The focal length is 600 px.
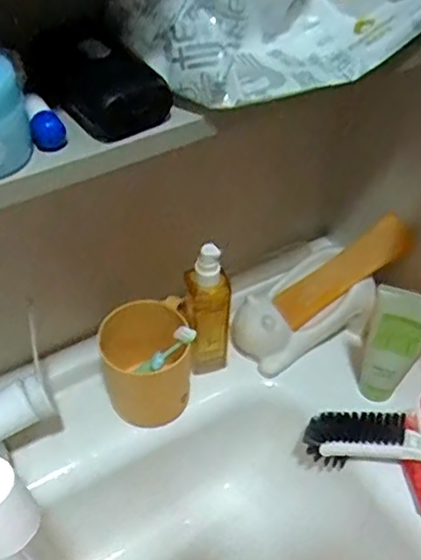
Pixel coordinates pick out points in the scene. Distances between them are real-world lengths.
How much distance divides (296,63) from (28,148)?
0.186 m

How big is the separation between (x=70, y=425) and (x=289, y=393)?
229 mm

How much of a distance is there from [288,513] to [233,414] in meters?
0.124

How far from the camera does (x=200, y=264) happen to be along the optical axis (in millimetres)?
537

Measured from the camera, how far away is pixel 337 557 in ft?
1.903

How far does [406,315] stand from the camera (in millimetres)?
524

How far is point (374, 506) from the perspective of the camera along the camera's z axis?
1.865 feet

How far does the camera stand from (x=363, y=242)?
2.028 ft

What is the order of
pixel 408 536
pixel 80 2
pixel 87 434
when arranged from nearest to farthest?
pixel 80 2
pixel 408 536
pixel 87 434

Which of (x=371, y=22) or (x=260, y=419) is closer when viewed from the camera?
(x=371, y=22)

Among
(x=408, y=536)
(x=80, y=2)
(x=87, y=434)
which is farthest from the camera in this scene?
(x=87, y=434)

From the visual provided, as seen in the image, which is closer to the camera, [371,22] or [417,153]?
[371,22]

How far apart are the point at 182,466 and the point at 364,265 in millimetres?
286

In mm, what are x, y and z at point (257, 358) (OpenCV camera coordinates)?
(50, 84, 629)

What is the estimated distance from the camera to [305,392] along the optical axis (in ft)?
2.072

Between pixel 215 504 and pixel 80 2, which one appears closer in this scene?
pixel 80 2

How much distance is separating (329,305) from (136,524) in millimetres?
313

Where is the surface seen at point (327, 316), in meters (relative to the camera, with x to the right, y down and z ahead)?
(0.123, 0.040, 0.632)

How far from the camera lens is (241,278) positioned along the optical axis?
2.421ft

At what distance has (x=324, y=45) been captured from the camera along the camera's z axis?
431 mm

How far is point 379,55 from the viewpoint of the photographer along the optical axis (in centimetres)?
41.2

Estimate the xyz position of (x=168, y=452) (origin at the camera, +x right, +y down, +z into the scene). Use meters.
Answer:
(-0.045, 0.186, 0.631)

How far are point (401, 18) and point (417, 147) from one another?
0.176 m
